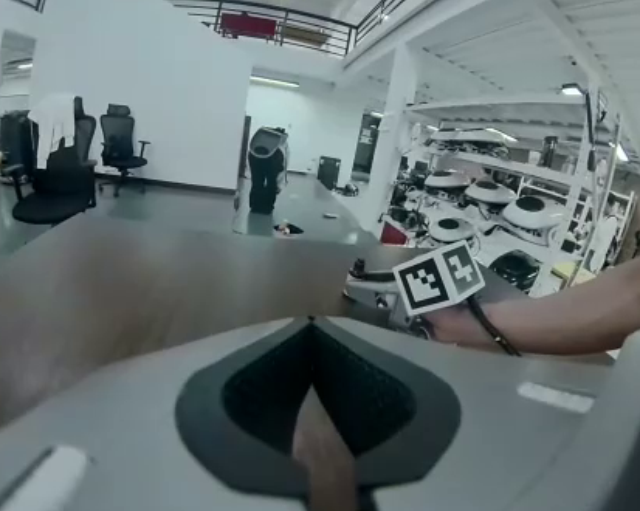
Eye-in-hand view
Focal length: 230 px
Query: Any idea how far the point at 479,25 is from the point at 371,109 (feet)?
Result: 14.1
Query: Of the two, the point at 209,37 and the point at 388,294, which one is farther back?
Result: point at 209,37
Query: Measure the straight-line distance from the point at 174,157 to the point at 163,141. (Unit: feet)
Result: 0.9
